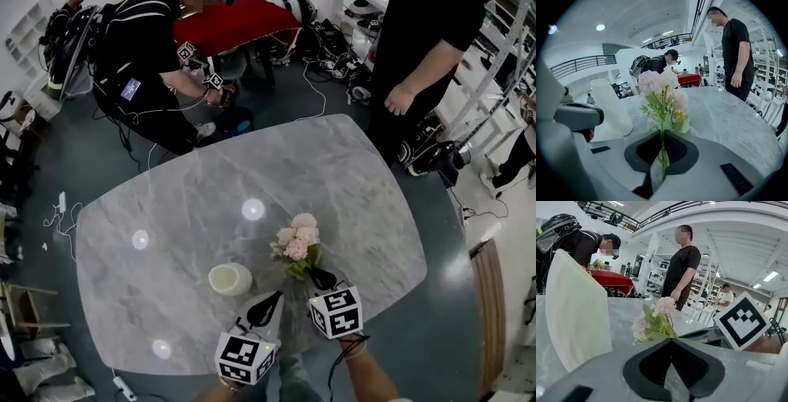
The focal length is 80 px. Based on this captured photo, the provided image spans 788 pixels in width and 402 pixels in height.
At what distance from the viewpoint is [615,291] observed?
1492 mm

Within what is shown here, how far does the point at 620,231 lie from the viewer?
128.12 inches

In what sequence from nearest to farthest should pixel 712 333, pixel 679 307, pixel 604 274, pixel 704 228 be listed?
pixel 712 333 → pixel 679 307 → pixel 604 274 → pixel 704 228

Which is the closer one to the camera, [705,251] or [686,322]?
[686,322]

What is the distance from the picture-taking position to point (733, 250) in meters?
2.003

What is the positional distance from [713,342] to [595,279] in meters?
1.296

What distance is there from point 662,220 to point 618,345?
3.169m

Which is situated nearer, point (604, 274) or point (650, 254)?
point (604, 274)

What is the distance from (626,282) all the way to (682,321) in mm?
1240

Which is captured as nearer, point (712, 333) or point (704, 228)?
point (712, 333)

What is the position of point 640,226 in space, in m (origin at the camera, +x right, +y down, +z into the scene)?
(-1.335, -4.276, 3.724)

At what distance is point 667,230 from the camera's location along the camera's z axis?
79.04 inches

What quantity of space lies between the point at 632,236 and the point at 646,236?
1351 millimetres

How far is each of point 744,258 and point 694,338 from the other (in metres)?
3.914

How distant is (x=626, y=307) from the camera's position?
0.432m

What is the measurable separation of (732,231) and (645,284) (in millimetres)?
3036

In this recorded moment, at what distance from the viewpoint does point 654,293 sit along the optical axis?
2.407 metres

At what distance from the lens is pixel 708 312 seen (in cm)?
194.7

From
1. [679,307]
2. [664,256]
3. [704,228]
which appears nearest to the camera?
[679,307]

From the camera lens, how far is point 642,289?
2.822m

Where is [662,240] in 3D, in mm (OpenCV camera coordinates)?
(-41, -2829, 3381)

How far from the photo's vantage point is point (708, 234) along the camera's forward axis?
5.740ft

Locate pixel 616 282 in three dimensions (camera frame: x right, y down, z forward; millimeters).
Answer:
(-711, -292, 1206)
